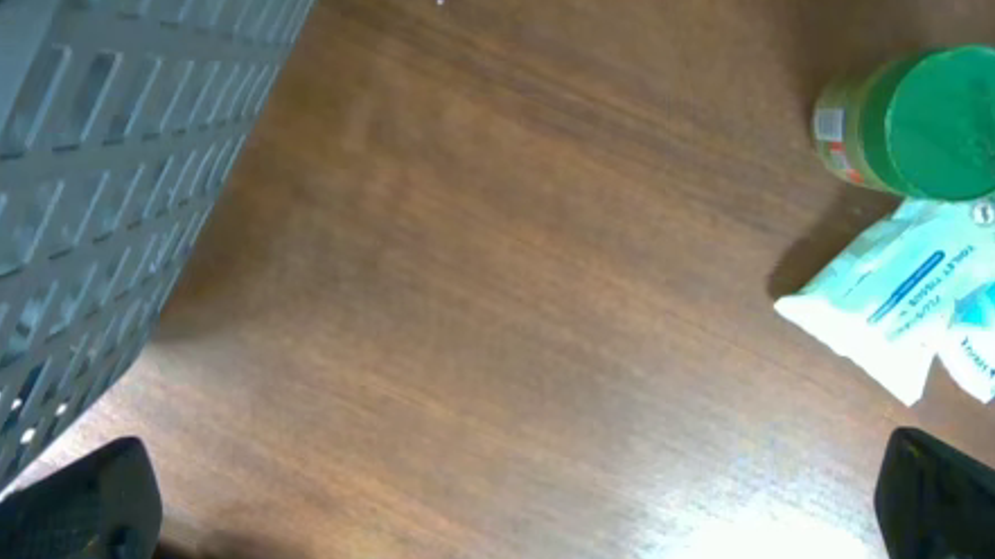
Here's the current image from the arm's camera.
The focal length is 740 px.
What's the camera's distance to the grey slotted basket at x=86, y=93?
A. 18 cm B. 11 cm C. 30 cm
A.
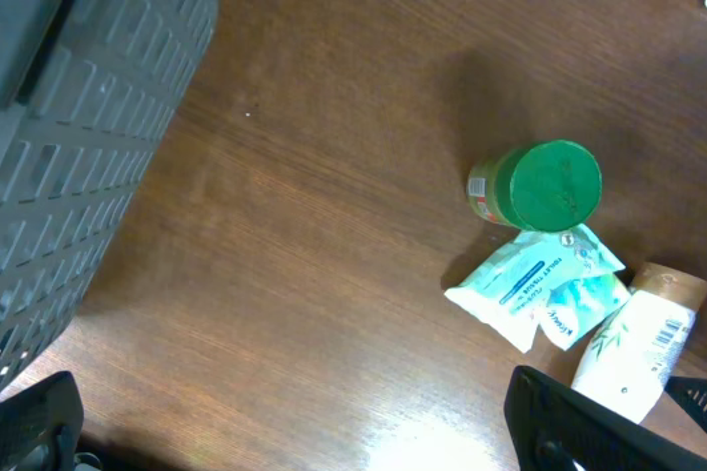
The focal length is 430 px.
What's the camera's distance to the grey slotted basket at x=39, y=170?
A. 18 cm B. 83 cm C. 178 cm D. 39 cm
A.
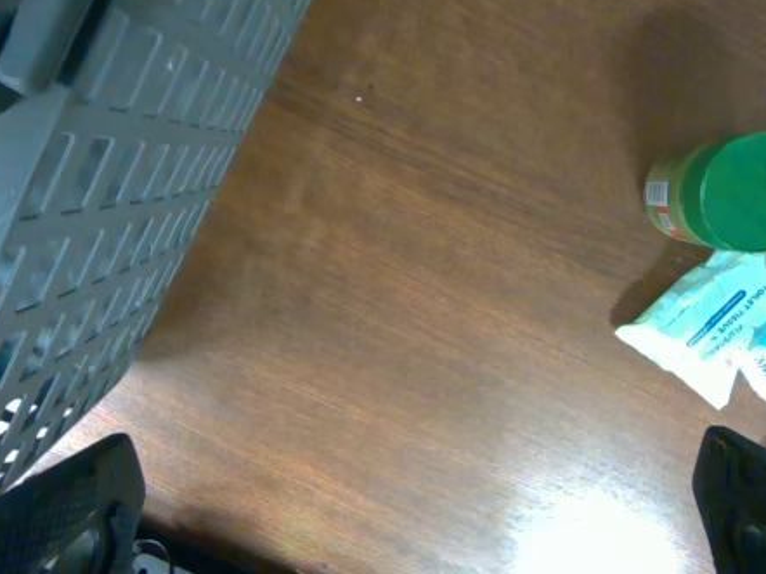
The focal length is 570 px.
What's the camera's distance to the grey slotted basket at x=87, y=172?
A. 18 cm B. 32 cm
A.
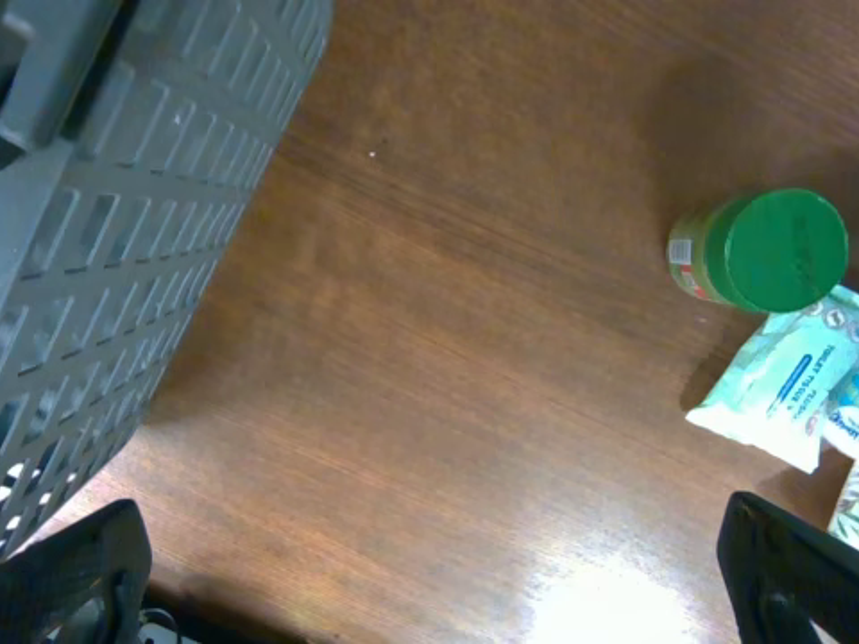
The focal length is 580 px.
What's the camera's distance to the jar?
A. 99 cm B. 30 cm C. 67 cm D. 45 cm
B.
